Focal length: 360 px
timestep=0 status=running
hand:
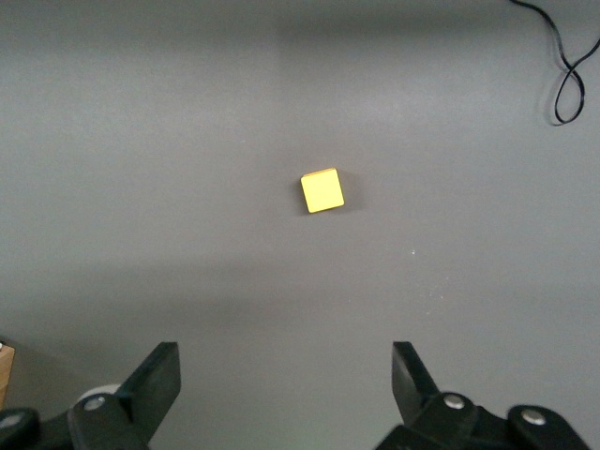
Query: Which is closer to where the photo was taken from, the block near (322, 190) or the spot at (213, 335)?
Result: block near (322, 190)
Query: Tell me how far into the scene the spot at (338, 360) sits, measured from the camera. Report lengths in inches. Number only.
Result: 23.7
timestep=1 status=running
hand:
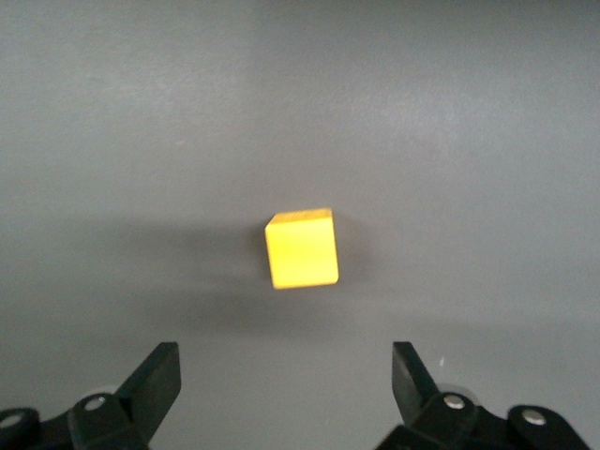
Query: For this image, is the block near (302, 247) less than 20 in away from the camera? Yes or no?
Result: Yes.
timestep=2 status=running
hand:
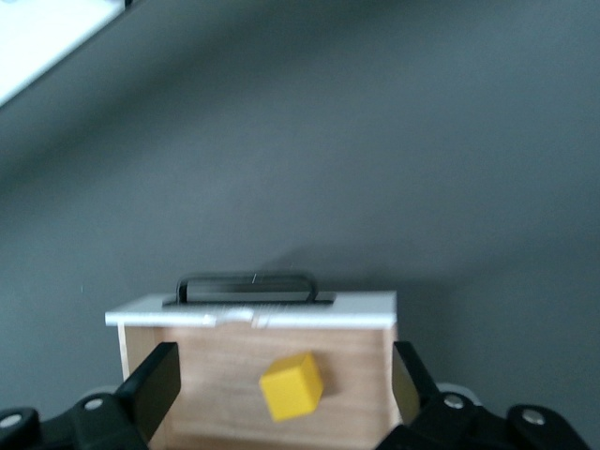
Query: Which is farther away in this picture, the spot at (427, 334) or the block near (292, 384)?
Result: spot at (427, 334)
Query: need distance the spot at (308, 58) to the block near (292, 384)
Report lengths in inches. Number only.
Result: 15.9
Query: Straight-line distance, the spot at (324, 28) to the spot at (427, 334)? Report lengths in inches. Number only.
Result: 17.2
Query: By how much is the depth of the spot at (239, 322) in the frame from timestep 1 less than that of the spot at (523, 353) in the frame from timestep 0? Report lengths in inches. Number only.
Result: 9.7
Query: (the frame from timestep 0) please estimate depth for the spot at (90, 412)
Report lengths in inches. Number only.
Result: 4.0
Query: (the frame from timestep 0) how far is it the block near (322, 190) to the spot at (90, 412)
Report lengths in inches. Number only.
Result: 16.5
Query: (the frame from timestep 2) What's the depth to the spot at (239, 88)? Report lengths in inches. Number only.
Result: 20.1
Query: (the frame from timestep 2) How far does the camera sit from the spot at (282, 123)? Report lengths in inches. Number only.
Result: 19.9
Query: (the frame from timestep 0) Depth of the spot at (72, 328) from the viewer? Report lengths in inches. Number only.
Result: 24.3
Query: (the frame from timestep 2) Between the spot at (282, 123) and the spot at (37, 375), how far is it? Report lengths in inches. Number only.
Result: 25.6
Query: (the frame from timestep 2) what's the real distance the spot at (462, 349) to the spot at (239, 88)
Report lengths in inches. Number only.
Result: 18.8
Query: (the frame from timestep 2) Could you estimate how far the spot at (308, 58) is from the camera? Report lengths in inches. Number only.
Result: 19.1
